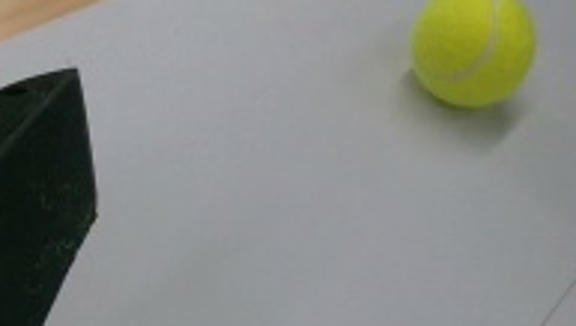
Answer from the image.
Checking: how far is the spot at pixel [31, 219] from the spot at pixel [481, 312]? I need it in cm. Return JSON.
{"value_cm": 23.4}
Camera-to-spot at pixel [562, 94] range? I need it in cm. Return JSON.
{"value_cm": 39.0}
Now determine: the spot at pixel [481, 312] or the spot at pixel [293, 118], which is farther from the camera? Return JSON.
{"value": "spot at pixel [293, 118]"}
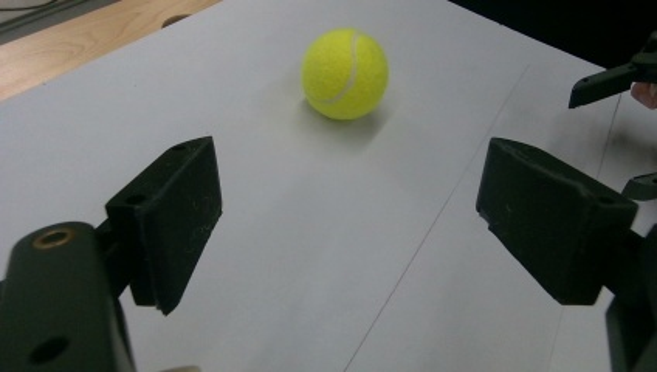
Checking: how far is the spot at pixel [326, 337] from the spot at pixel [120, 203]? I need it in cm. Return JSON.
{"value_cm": 14.2}
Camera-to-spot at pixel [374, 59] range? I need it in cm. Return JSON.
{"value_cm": 23.5}
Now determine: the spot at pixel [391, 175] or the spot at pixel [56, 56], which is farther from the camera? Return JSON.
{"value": "spot at pixel [56, 56]"}
